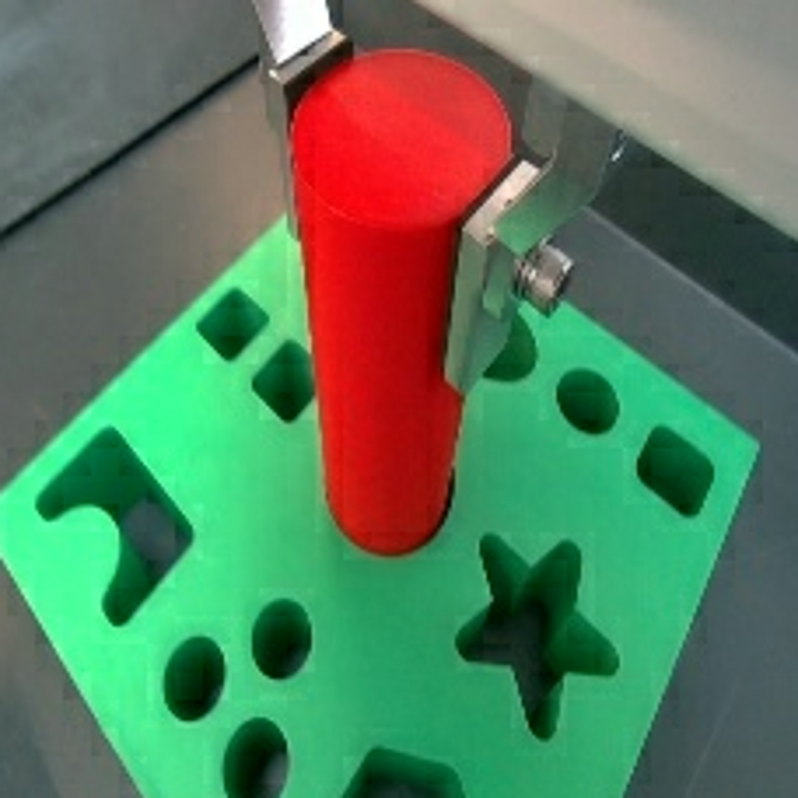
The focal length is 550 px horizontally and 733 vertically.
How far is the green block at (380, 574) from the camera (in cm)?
20.6
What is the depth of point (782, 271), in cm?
29.3
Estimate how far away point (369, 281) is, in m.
0.119
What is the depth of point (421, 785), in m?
0.202
